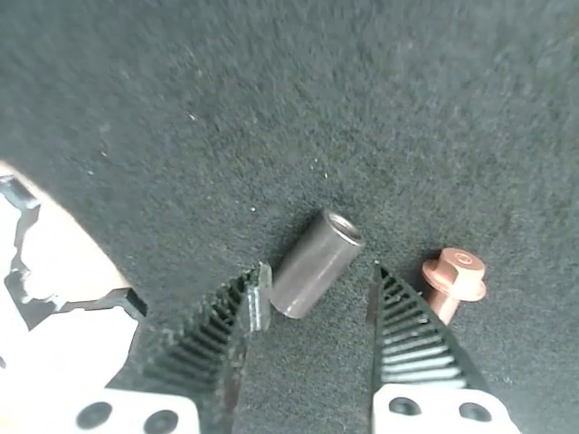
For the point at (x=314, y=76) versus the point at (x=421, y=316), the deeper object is the point at (x=314, y=76).
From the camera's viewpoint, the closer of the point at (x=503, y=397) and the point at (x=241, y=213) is the point at (x=241, y=213).
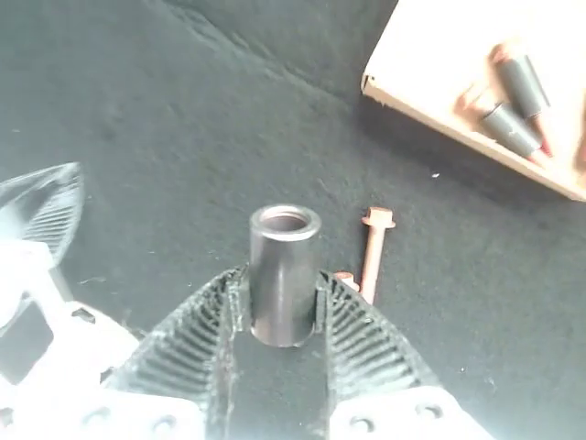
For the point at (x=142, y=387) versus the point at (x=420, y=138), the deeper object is the point at (x=420, y=138).
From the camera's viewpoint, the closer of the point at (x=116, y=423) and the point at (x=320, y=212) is the point at (x=116, y=423).
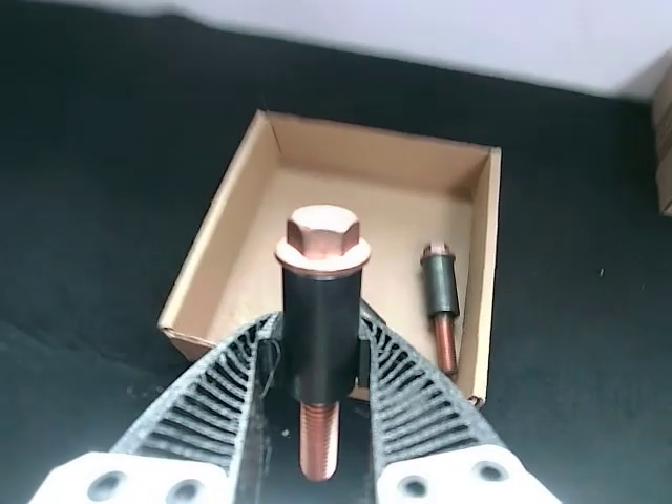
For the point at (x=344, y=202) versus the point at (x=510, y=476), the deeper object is the point at (x=344, y=202).
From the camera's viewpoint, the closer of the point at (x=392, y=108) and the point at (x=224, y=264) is the point at (x=224, y=264).
